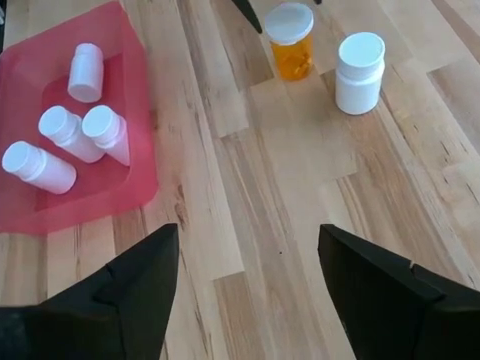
Input: What is the remaining forward travel for the fingers to reach the white bottle at pixel x=362, y=48?
1. 7.4 inches
2. 4.1 inches
Output: 1.
Input: Straight-line distance, gripper fingertips to the white cap at pixel x=289, y=21?
1. 16.4 inches
2. 26.4 inches
3. 6.4 inches
4. 10.2 inches
Output: 4.
Input: For a straight-on approach to the white bottle at pixel x=362, y=48, what lateral and vertical repositioning does the gripper need first?
1. right by 4.0 inches, down by 2.5 inches
2. left by 4.0 inches, down by 2.5 inches
3. left by 4.0 inches, up by 2.5 inches
4. right by 4.0 inches, up by 2.5 inches
Output: 4.
